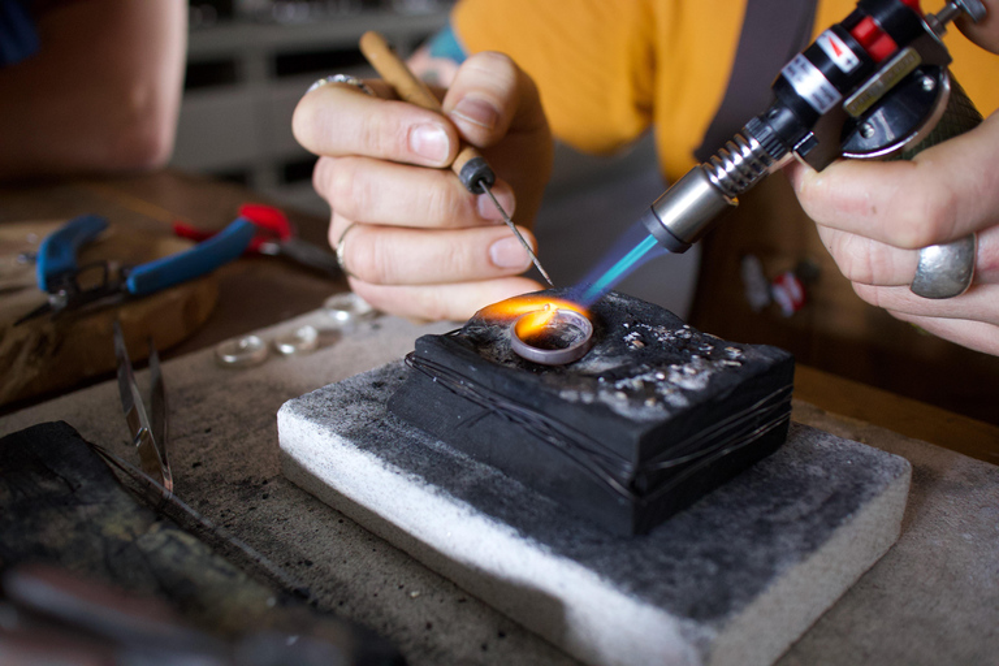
- d(the red handled pliers at 273,239, the silver ring at 552,336): 18.9 centimeters.
- viewer distance to the black charcoal soldering block: 19.8 centimeters.
- farther from camera (the blue handled pliers at 129,277 vs the red handled pliers at 273,239): The red handled pliers.
